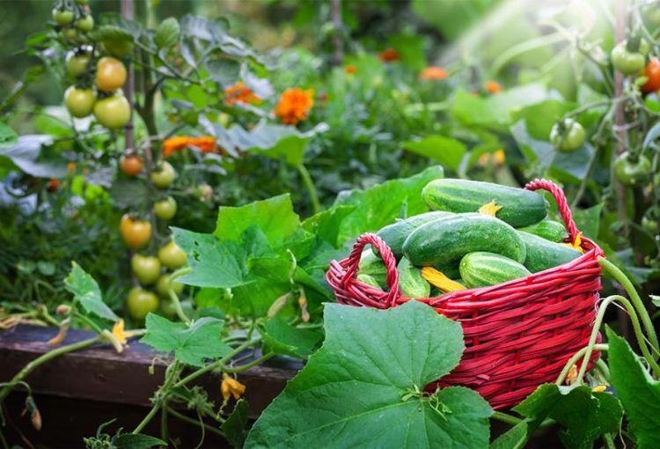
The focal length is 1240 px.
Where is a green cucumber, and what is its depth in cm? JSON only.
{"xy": [484, 195], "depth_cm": 123.2}
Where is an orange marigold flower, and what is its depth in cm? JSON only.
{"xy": [294, 105], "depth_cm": 193.1}
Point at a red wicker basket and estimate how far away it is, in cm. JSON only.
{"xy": [500, 314], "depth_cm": 111.9}
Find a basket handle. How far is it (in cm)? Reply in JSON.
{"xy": [383, 255], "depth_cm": 113.7}
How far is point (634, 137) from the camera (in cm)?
162.9
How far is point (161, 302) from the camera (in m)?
1.62
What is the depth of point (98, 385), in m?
1.43
